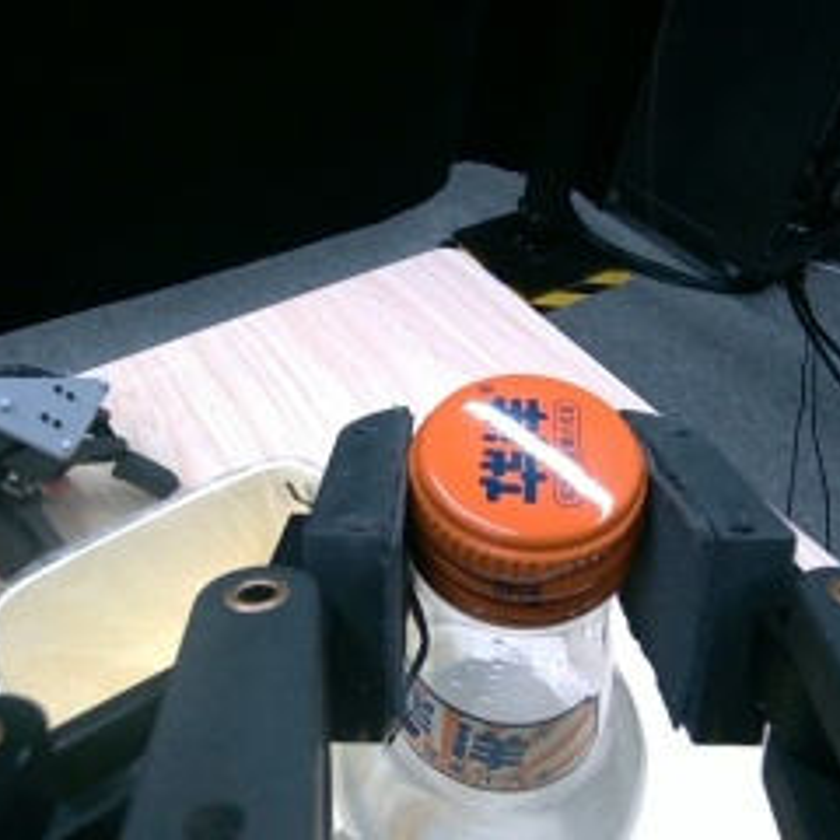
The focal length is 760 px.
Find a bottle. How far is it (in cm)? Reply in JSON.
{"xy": [505, 425], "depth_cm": 9.1}
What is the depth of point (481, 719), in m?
0.09
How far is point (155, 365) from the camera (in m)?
0.61
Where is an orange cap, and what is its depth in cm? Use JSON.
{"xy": [526, 474], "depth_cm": 8.5}
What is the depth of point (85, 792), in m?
0.06
